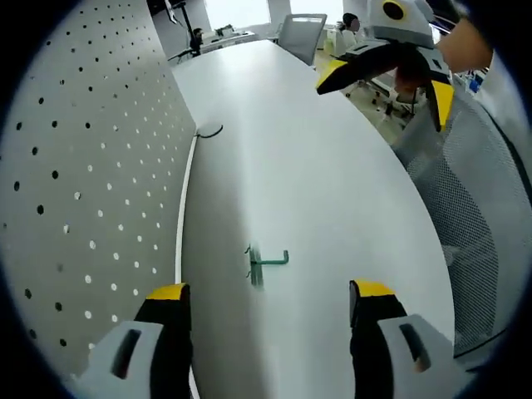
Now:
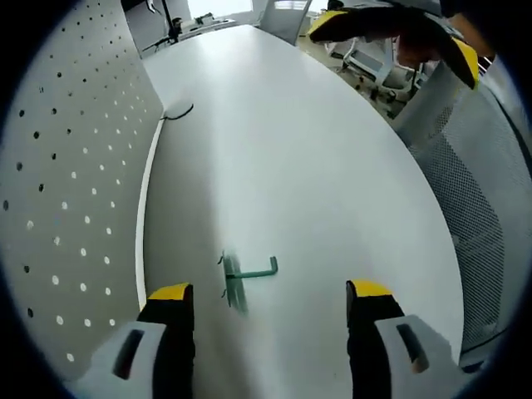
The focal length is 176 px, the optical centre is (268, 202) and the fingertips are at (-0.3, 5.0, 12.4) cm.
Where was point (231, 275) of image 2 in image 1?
[254, 261]
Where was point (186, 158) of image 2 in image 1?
[219, 173]
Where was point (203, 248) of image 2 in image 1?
[233, 241]
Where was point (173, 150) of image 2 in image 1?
[207, 165]
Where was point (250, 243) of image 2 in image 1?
[270, 239]
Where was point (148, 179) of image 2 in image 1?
[186, 193]
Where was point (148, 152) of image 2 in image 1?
[185, 167]
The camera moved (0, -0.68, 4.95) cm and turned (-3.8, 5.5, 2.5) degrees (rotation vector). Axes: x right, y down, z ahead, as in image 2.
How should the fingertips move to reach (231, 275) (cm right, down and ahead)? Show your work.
Match in image 1: (254, 261)
Lens distortion: too large to triangulate
Depth: about 12.5 cm
Right of the camera: about -2.8 cm
Down from the camera: about 5.5 cm
From the fingertips = (right, down, depth) - fingertips = (-2.8, 5.5, 12.5) - (-0.3, 5.0, 12.4) = (-2.5, 0.5, 0.1) cm
Would closing now pinch that exact spot? maybe
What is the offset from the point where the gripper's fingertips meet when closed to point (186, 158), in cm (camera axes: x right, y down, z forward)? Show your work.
Match in image 1: (219, 173)
Lens distortion: too large to triangulate
Depth: about 19.4 cm
Right of the camera: about -10.0 cm
Down from the camera: about -5.4 cm
From the fingertips = (right, down, depth) - fingertips = (-10.0, -5.4, 19.4) - (-0.3, 5.0, 12.4) = (-9.7, -10.4, 7.0) cm
Would closing now pinch that exact spot? no
